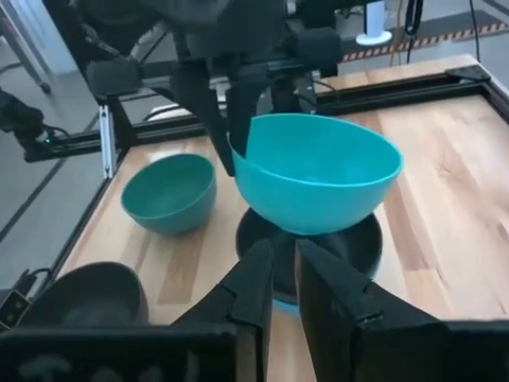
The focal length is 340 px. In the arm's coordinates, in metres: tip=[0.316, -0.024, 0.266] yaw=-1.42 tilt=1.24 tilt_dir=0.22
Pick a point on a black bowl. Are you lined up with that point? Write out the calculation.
Black bowl: pixel (367, 246)
Going straight down, the gripper lands: below the picture
Error right in the picture ≈ 0.077 m
Error up in the picture ≈ 0.170 m
Picture right, in the arm's axes = (cos(yaw), sin(yaw)) = (cos(-1.42), sin(-1.42)) = (0.150, -0.989)
Picture up, in the arm's axes = (-sin(yaw), cos(yaw)) = (0.989, 0.150)
Move = error right × picture right + error up × picture up = 0.077 × (0.150, -0.989) + 0.170 × (0.989, 0.150) = (0.180, -0.051) m
Goal = tip + move = (0.316, -0.024) + (0.180, -0.051) = (0.496, -0.075) m
Distance to move = √(0.180² + (-0.051)²) = 0.187 m
Lined up (within 0.02 m)? 0.187 ≥ 0.02, so no
